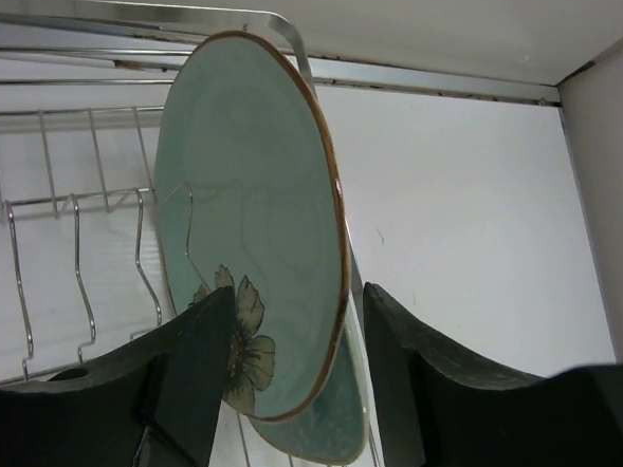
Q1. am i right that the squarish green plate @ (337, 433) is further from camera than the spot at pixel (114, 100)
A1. No.

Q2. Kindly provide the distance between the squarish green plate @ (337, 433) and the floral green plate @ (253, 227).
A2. About 10.4 centimetres.

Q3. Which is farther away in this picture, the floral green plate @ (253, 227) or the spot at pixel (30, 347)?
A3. The spot at pixel (30, 347).

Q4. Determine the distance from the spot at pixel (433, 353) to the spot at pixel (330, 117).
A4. About 34.4 centimetres.

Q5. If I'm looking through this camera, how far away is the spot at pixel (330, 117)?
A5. About 40.0 centimetres.

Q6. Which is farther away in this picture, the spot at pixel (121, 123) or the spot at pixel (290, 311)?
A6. The spot at pixel (121, 123).

